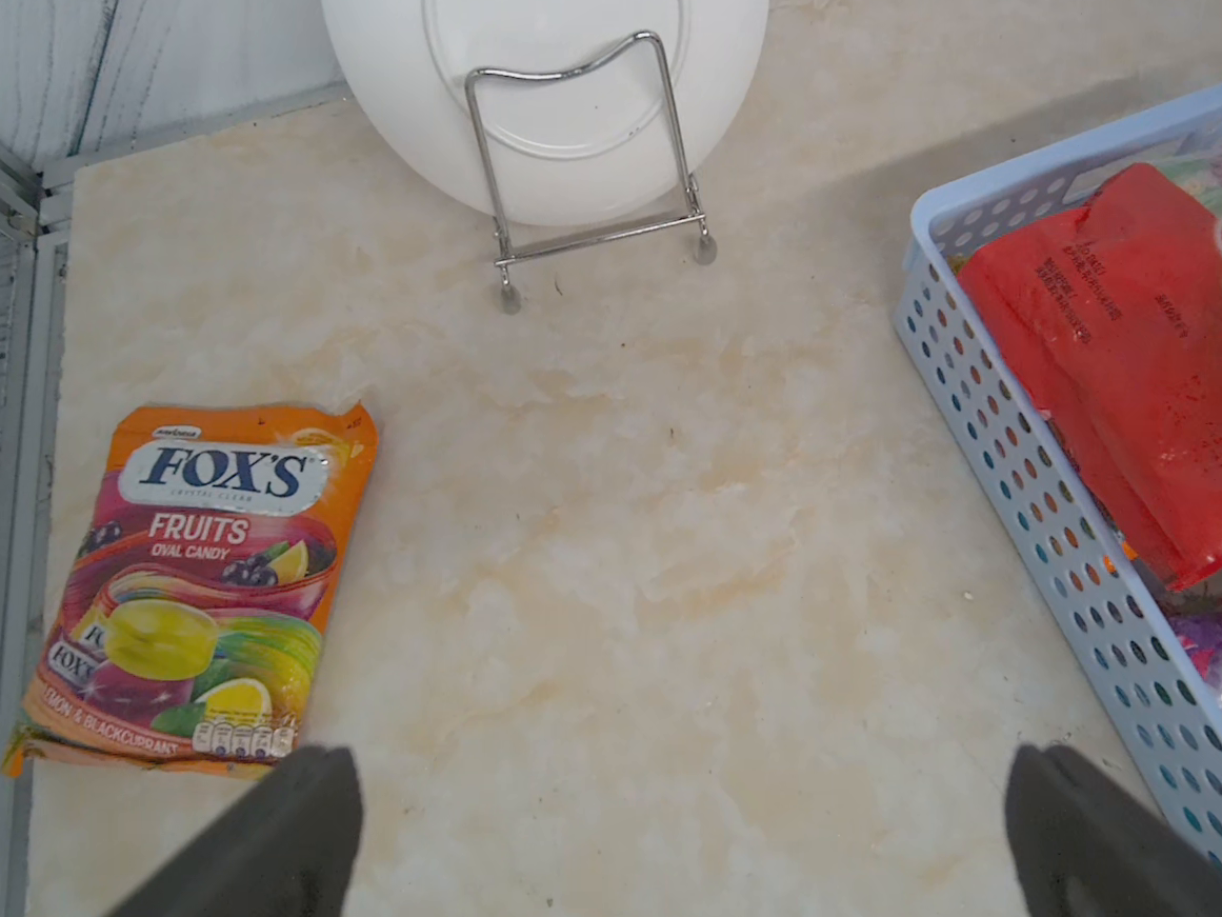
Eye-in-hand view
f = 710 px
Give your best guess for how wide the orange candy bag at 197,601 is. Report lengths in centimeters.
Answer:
11.9 centimeters
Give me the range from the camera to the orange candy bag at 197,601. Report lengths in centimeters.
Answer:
31.0 centimeters
